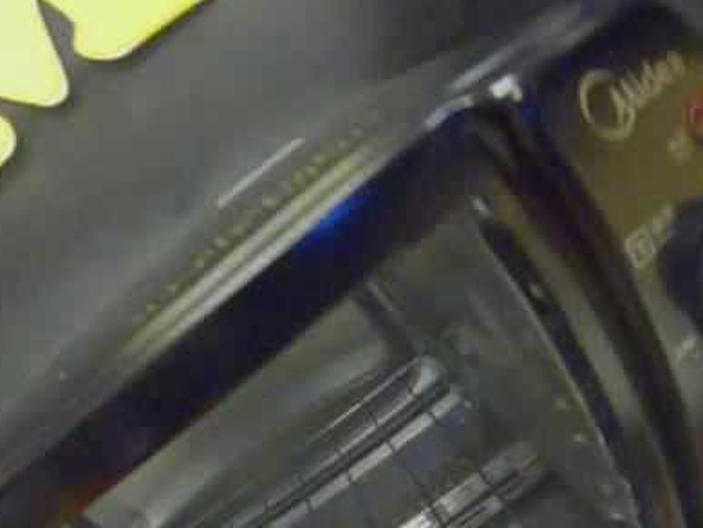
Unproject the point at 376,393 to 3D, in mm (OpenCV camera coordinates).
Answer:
(16, 83, 326)

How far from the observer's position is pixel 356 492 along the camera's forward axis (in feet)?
0.871

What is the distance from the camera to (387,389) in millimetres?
325

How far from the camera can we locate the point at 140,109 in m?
0.439

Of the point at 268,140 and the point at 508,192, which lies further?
the point at 268,140

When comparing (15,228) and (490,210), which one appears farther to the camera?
(15,228)

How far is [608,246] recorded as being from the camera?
95 millimetres

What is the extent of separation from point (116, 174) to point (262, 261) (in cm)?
39.8

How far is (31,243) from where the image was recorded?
0.419 meters

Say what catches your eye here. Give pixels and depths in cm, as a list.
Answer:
- open toaster oven (463, 454): 24.8 cm

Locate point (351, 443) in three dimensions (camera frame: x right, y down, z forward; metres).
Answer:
(0.002, 0.109, 0.300)

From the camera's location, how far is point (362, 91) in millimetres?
476

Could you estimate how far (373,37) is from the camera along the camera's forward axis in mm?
478

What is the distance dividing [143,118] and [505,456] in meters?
0.384

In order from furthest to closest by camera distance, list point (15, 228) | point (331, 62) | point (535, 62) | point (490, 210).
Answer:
point (331, 62) → point (15, 228) → point (490, 210) → point (535, 62)

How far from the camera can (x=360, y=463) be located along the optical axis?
284mm

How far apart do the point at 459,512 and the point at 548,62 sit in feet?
0.663

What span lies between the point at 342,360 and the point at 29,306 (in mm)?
267
